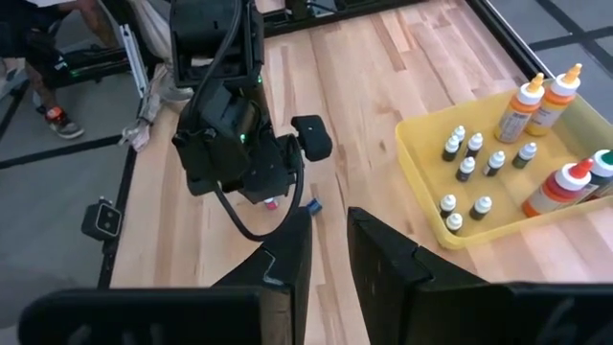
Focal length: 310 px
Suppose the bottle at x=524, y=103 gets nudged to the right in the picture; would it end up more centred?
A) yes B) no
B
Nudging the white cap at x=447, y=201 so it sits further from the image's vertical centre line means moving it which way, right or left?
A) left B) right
B
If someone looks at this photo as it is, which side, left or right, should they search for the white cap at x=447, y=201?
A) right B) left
A
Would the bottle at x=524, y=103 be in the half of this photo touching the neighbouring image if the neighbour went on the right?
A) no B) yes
B
